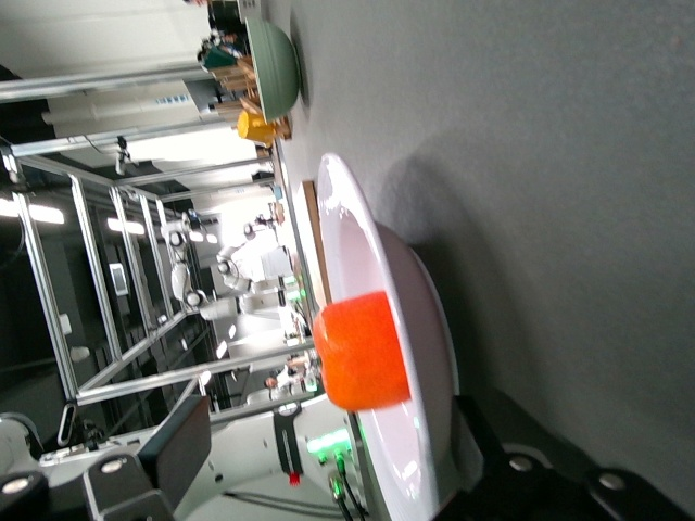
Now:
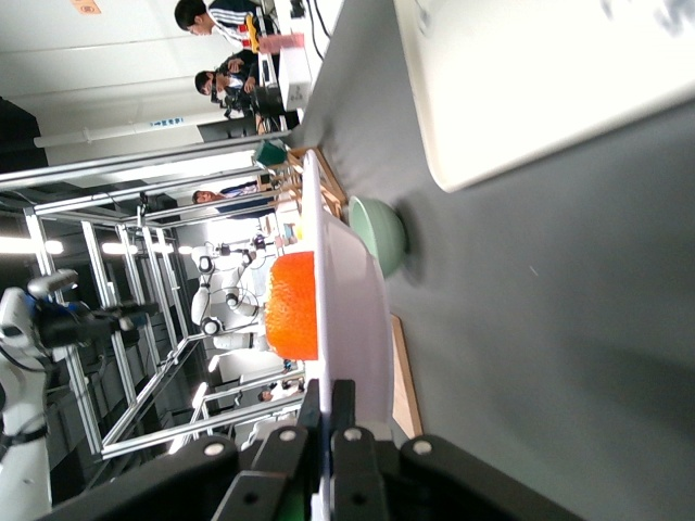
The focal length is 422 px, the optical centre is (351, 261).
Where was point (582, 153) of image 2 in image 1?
out of view
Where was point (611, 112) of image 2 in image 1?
out of view
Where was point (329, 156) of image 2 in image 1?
hidden
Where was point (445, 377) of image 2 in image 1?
hidden
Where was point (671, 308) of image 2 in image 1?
out of view
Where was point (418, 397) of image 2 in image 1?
hidden
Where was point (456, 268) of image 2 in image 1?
[311, 37]
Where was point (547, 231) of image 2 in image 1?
out of view
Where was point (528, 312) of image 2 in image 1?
out of view
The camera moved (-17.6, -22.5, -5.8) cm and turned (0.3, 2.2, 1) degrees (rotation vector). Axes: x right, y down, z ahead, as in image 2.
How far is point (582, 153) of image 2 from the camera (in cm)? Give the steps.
In image 1: out of view, so can't triangulate
Depth ≈ 25.7 cm
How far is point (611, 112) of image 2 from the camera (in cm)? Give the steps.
In image 1: out of view, so can't triangulate
Depth ≈ 22.8 cm
